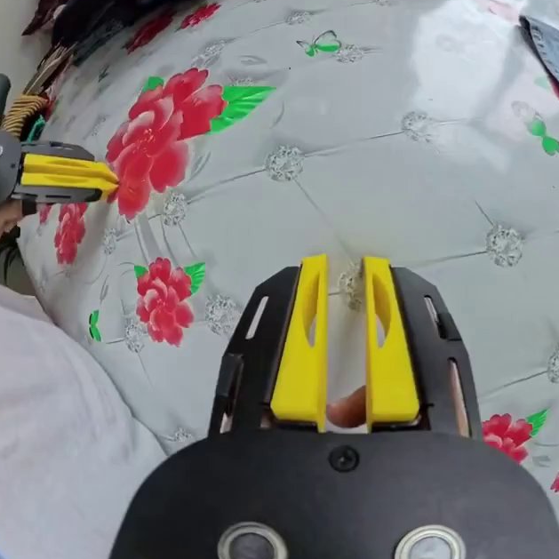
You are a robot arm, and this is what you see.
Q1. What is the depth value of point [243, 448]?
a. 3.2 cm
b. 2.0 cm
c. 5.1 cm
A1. c. 5.1 cm

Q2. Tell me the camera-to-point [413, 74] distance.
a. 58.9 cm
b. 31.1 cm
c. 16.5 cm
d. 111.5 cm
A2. c. 16.5 cm

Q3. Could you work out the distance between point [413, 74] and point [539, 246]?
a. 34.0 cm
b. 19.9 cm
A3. b. 19.9 cm

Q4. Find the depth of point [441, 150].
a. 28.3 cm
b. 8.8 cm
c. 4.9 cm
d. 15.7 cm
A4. d. 15.7 cm

